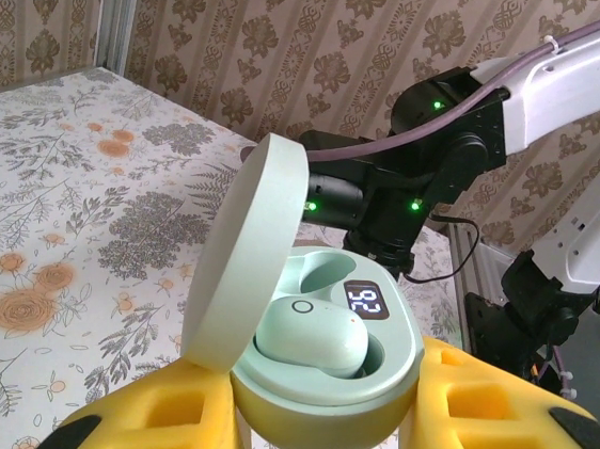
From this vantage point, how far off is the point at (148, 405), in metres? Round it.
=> The camera is 0.07m from the point at (148, 405).
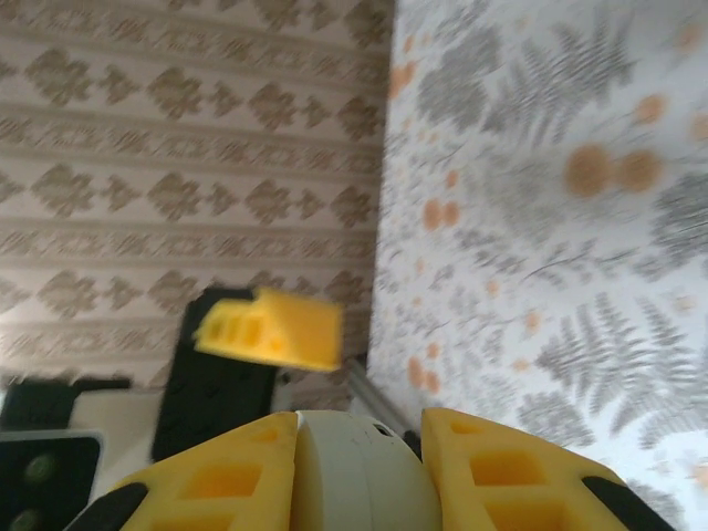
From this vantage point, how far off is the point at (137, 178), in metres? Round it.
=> The camera is 0.60m from the point at (137, 178).
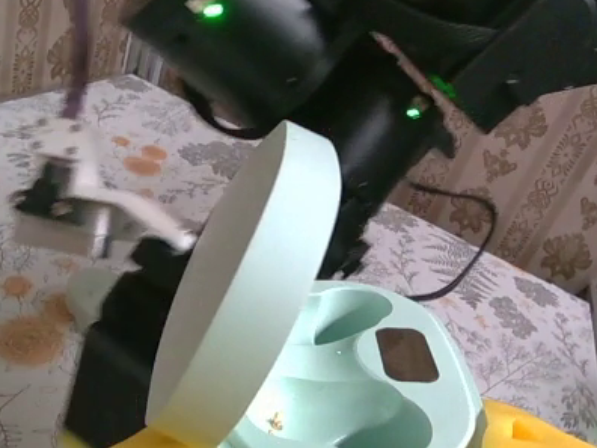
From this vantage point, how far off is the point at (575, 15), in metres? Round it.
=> The camera is 0.19m from the point at (575, 15).
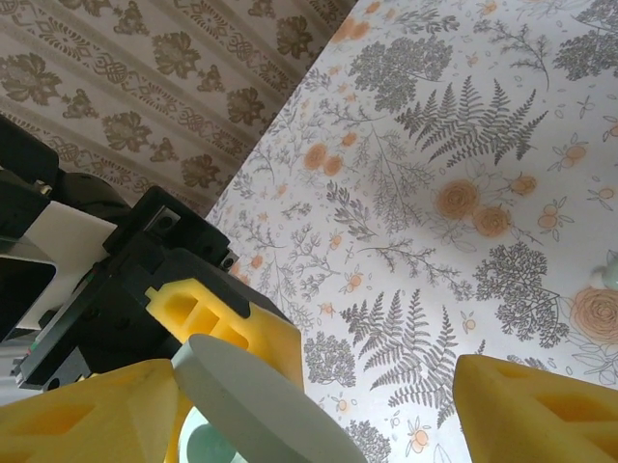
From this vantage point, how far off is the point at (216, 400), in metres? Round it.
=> The camera is 0.09m from the point at (216, 400).
